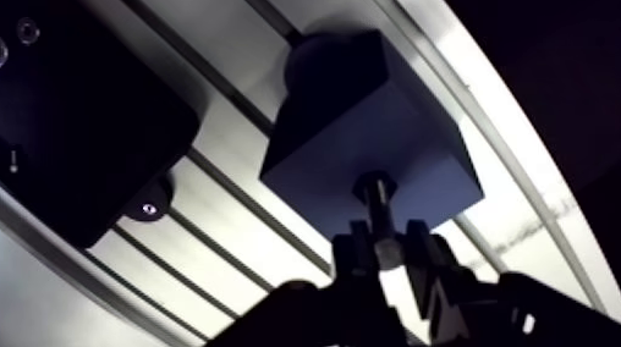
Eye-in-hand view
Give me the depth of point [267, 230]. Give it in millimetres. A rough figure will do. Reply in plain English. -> About 320 mm.
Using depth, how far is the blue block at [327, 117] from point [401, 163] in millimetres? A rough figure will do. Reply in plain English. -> It's about 37 mm.
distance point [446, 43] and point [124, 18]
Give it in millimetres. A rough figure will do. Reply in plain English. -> 179 mm or so.
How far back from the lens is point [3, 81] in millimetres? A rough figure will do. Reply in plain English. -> Maybe 258 mm.
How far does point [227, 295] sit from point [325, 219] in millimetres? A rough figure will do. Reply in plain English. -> Estimated: 180 mm.
